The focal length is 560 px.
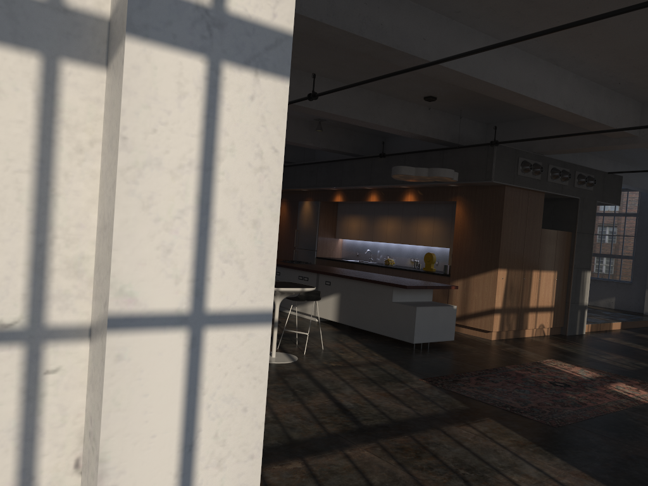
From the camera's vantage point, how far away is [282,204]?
50.8 feet

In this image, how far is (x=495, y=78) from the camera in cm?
635

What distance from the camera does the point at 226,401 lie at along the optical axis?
1.38 m

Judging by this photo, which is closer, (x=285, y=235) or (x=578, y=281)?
(x=578, y=281)

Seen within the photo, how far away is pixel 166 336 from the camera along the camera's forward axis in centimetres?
127

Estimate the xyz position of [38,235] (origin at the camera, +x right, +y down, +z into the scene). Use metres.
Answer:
(-0.67, -0.04, 1.22)

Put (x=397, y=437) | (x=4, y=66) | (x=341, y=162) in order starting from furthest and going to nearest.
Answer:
(x=341, y=162), (x=397, y=437), (x=4, y=66)

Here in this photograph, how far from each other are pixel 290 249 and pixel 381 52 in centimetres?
988

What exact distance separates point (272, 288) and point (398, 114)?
8.33m

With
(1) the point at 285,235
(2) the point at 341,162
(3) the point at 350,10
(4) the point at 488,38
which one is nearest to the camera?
(3) the point at 350,10

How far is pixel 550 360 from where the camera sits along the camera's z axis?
8333 mm

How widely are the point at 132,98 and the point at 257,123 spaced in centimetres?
30

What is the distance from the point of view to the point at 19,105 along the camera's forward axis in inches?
46.5

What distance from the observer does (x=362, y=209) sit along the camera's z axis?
536 inches

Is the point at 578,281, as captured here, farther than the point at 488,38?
Yes

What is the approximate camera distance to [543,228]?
1158 centimetres

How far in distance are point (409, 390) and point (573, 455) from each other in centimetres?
198

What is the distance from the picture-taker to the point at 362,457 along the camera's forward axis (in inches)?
164

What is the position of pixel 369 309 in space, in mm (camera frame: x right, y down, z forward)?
(360, 890, 9145)

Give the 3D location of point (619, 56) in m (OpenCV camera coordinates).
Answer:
(3.18, -2.33, 6.57)

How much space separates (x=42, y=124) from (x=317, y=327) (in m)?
8.69

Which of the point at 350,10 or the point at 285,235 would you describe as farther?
the point at 285,235

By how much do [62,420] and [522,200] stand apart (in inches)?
378
